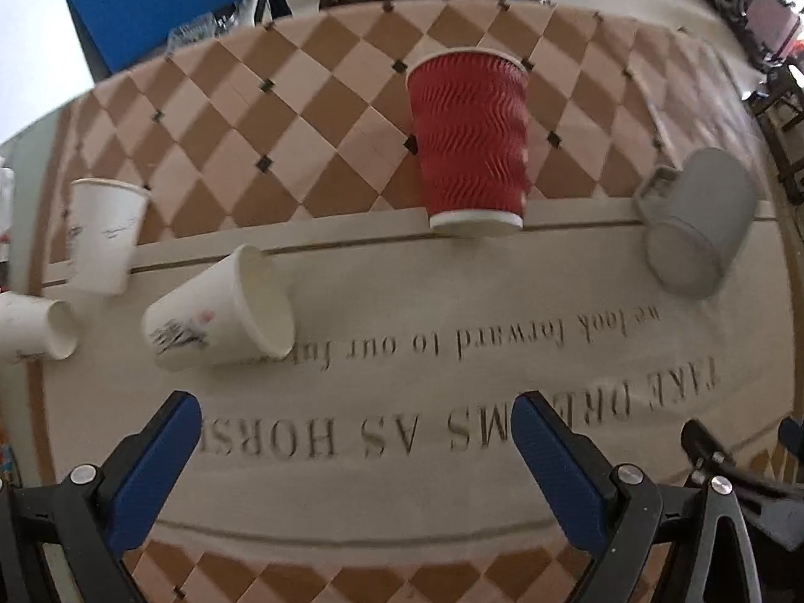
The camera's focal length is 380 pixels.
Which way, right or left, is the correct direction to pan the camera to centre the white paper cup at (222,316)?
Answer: Left.
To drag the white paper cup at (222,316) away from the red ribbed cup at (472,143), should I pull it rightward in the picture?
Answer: No.
